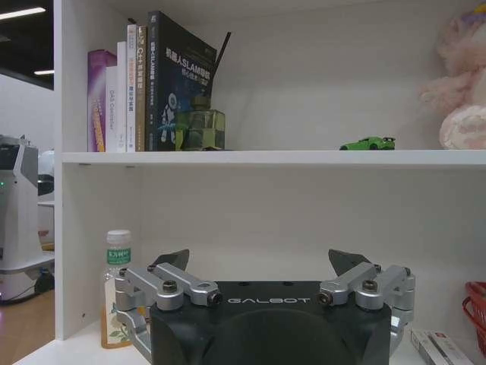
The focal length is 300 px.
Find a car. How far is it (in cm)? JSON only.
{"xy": [373, 144], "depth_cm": 42.8}
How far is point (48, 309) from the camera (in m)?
2.23
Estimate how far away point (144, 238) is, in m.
0.76
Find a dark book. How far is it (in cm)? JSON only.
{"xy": [181, 60], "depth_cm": 59.0}
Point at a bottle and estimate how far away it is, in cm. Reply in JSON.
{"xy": [200, 127], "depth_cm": 57.4}
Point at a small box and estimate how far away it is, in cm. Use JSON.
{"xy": [436, 347], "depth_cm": 49.7}
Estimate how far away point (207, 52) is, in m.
0.66
